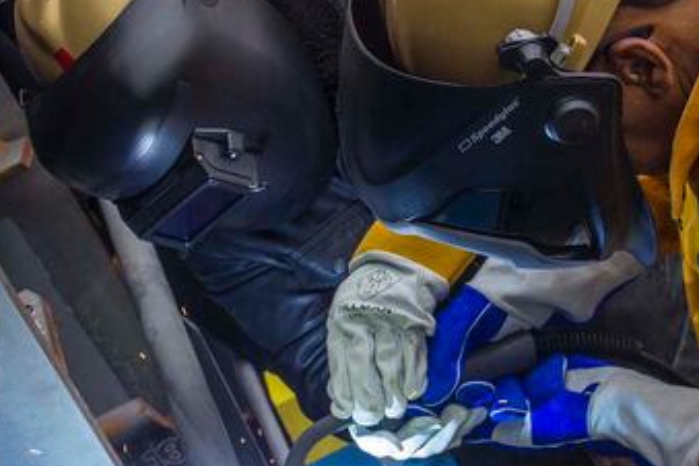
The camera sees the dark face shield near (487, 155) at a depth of 1414 mm.
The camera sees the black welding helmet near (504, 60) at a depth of 1360 mm.
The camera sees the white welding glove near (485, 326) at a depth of 1732 mm.
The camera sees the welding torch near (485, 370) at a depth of 1702 mm.
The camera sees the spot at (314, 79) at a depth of 1842 mm.
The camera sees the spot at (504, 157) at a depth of 1416 mm.
